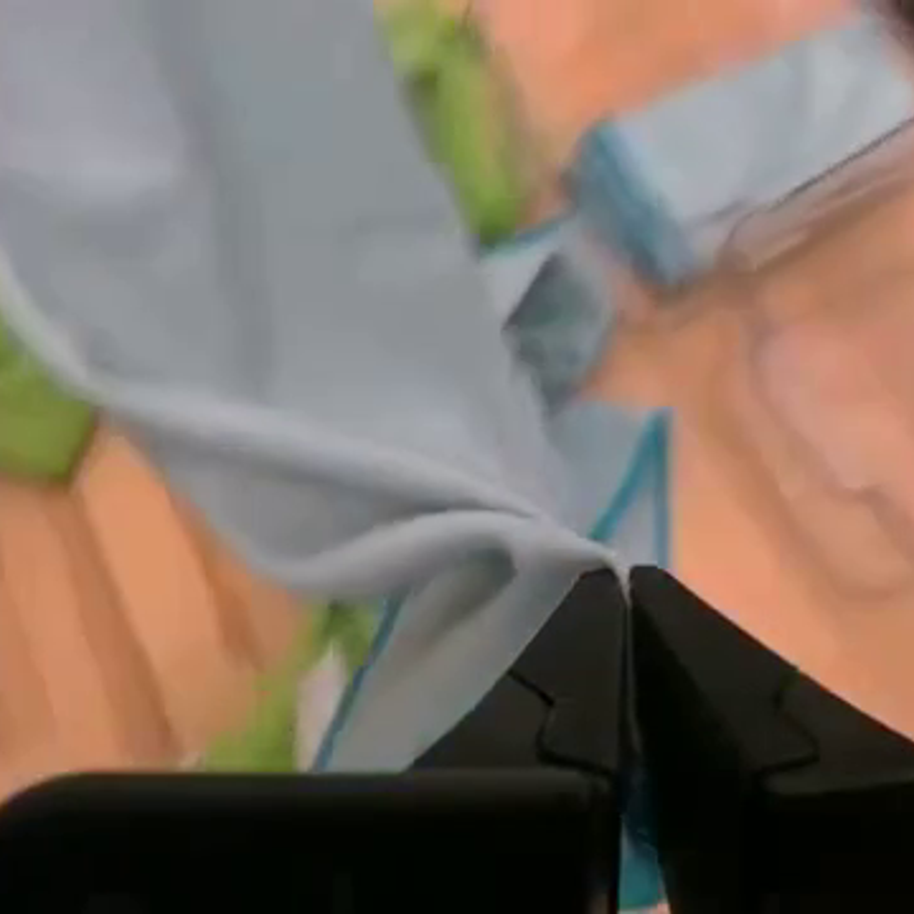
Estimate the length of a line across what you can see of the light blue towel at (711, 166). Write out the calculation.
Physical size ~ 19.0 cm
Edge pixels: (596, 229), (898, 66)
Size in pixels = sqrt((898 - 596)**2 + (229 - 66)**2) = 343 px
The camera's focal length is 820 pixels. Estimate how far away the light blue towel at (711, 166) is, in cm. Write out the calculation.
Depth = focal length * physical size / size in pixels = 820 * 19.0 / 343 = 45.4 cm
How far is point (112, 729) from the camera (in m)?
0.372
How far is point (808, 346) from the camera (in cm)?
43.0
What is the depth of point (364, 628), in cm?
36.9
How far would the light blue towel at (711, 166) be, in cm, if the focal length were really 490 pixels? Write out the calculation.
Depth = focal length * physical size / size in pixels = 490 * 19.0 / 343 = 27.1 cm
